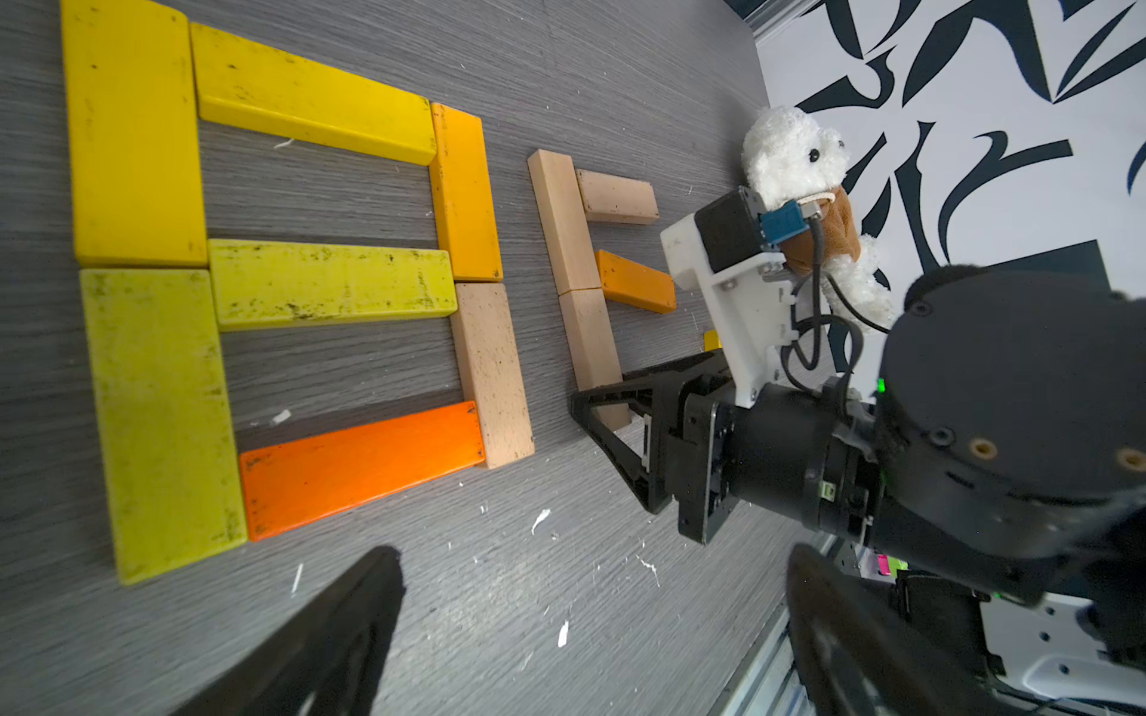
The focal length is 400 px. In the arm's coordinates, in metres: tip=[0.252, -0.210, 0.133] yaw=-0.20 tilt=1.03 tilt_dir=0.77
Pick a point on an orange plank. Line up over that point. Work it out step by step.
Orange plank: pixel (363, 467)
Spot straight below the gripper: (402, 532)
Gap right in the image ≈ -0.024 m
Gap up in the image ≈ 0.025 m
Image right, in the arm's axes = (cos(yaw), sin(yaw)) = (cos(-0.20), sin(-0.20)) = (0.980, -0.199)
Image up, in the arm's axes = (-sin(yaw), cos(yaw)) = (0.199, 0.980)
Move = gap right × image right + gap up × image up = -0.024 × (0.980, -0.199) + 0.025 × (0.199, 0.980) = (-0.019, 0.029) m
Goal = tip + move = (0.252, -0.210) + (-0.019, 0.029) = (0.233, -0.181) m
Length of the move = √((-0.019)² + 0.029²) = 0.035 m
Already lined up (within 0.02 m)? 0.035 ≥ 0.02, so no
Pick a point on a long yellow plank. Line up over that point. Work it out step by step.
Long yellow plank: pixel (311, 93)
Spot straight below the gripper: (402, 532)
Gap right in the image ≈ -0.069 m
Gap up in the image ≈ 0.169 m
Image right, in the arm's axes = (cos(yaw), sin(yaw)) = (cos(-0.20), sin(-0.20)) = (0.980, -0.199)
Image up, in the arm's axes = (-sin(yaw), cos(yaw)) = (0.199, 0.980)
Move = gap right × image right + gap up × image up = -0.069 × (0.980, -0.199) + 0.169 × (0.199, 0.980) = (-0.034, 0.179) m
Goal = tip + move = (0.252, -0.210) + (-0.034, 0.179) = (0.218, -0.031) m
Length of the move = √((-0.034)² + 0.179²) = 0.182 m
Already lined up (within 0.02 m)? 0.182 ≥ 0.02, so no
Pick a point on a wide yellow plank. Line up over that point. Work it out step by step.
Wide yellow plank: pixel (133, 133)
Spot straight below the gripper: (402, 532)
Gap right in the image ≈ -0.111 m
Gap up in the image ≈ 0.122 m
Image right, in the arm's axes = (cos(yaw), sin(yaw)) = (cos(-0.20), sin(-0.20)) = (0.980, -0.199)
Image up, in the arm's axes = (-sin(yaw), cos(yaw)) = (0.199, 0.980)
Move = gap right × image right + gap up × image up = -0.111 × (0.980, -0.199) + 0.122 × (0.199, 0.980) = (-0.085, 0.142) m
Goal = tip + move = (0.252, -0.210) + (-0.085, 0.142) = (0.167, -0.068) m
Length of the move = √((-0.085)² + 0.142²) = 0.165 m
Already lined up (within 0.02 m)? 0.165 ≥ 0.02, so no
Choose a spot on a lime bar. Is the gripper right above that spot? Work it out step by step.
Lime bar: pixel (332, 282)
Spot straight below the gripper: (402, 532)
Gap right in the image ≈ -0.047 m
Gap up in the image ≈ 0.092 m
Image right, in the arm's axes = (cos(yaw), sin(yaw)) = (cos(-0.20), sin(-0.20)) = (0.980, -0.199)
Image up, in the arm's axes = (-sin(yaw), cos(yaw)) = (0.199, 0.980)
Move = gap right × image right + gap up × image up = -0.047 × (0.980, -0.199) + 0.092 × (0.199, 0.980) = (-0.028, 0.100) m
Goal = tip + move = (0.252, -0.210) + (-0.028, 0.100) = (0.224, -0.110) m
Length of the move = √((-0.028)² + 0.100²) = 0.104 m
Lined up (within 0.02 m)? 0.104 ≥ 0.02, so no
